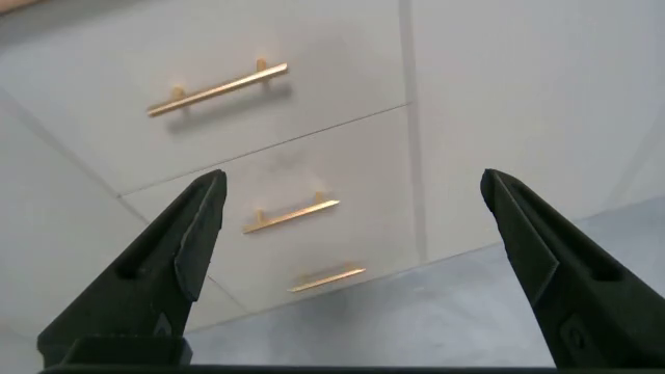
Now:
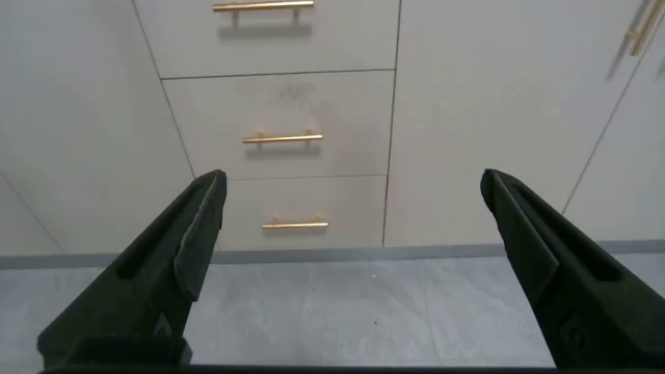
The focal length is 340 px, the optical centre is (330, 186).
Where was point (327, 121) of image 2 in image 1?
[335, 177]
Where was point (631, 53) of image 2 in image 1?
out of view
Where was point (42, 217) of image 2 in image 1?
hidden
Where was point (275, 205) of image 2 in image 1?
[296, 263]
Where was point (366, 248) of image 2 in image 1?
[403, 268]
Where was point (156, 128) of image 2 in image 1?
hidden
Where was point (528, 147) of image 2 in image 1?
[575, 132]
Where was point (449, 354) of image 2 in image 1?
out of view
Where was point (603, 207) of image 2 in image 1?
out of view
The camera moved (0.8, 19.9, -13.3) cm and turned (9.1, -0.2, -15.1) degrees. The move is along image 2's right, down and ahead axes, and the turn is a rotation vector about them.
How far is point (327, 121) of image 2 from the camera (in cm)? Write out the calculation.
Same point in image 1: (335, 177)
Lens distortion: small
With the camera's turn undone = (335, 177) rotated by (-9.1, 0.2, 15.1) degrees = (331, 232)
Parallax in y = 232 - 121 = 111 px
Pixels from centre = 232 - 186 = 46 px
Depth = (focal length · move down - pixels from centre · move ahead) / parallax = (340 · 19.9 - 46 · (-13.3)) / 111 = (6766 - (-611.8)) / 111 = 7377.8 / 111 = 66.5 cm
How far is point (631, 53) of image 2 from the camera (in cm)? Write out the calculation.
Same point in image 1: out of view, so can't triangulate
Depth by eye ≈ 59.0 cm
